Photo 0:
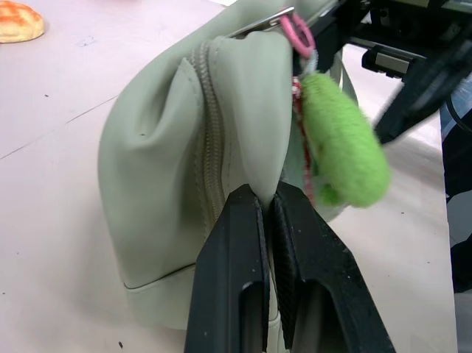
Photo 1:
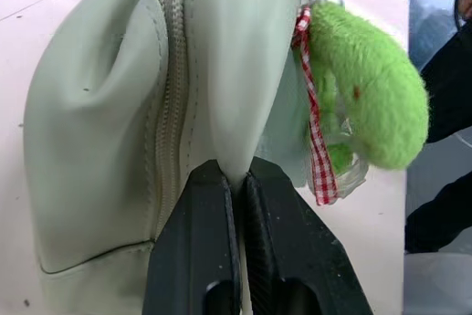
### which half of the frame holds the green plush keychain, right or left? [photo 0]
right

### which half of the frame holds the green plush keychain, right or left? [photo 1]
right

